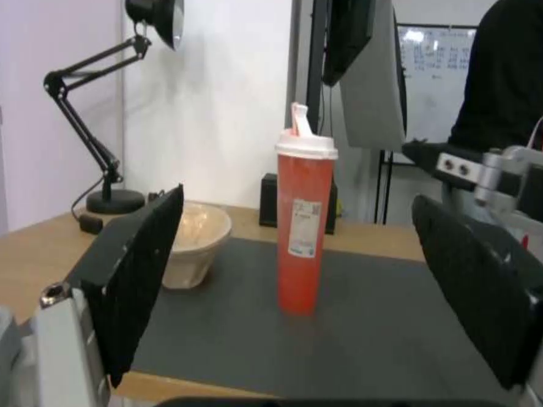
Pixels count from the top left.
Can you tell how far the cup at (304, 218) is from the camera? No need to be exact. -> 0.39 meters
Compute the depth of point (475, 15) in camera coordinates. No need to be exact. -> 2.64 meters
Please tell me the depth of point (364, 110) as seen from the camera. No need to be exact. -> 2.01 meters
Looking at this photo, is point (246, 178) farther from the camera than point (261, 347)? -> yep
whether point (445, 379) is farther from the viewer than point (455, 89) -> nope
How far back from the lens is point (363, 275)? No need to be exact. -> 0.55 meters
